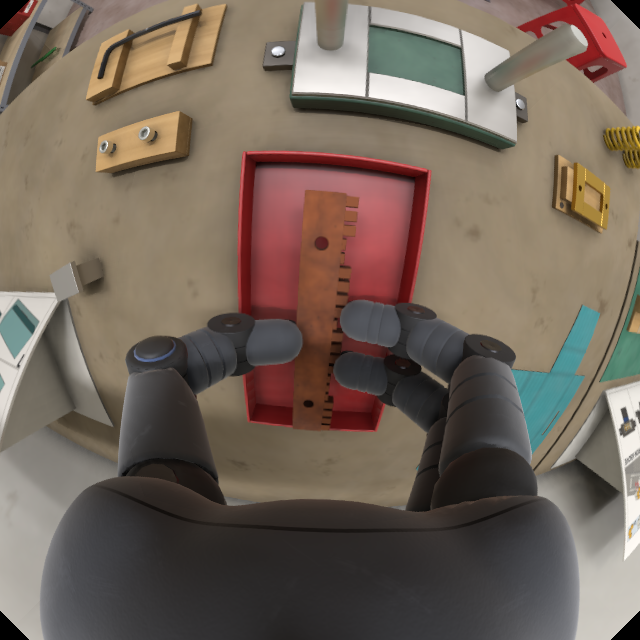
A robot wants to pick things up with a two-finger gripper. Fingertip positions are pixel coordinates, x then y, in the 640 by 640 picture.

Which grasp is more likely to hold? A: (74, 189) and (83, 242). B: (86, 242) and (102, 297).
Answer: B

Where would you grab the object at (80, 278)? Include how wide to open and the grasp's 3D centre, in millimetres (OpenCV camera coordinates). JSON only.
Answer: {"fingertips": [[79, 249], [93, 298]], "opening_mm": 48, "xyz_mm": [-213, -42, 166]}

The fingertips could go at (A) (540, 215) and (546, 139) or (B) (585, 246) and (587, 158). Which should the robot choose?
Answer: B

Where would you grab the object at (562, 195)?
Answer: [[579, 233], [584, 164]]

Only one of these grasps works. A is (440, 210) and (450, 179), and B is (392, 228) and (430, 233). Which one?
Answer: B

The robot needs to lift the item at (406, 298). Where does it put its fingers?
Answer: [[230, 237], [267, 239]]

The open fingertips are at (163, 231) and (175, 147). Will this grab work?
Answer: No

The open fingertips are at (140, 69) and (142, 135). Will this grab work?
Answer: No

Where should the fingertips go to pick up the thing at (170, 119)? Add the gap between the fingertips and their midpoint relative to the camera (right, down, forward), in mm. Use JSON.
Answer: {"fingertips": [[140, 178], [146, 113]], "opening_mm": 53, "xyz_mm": [-130, -129, 129]}

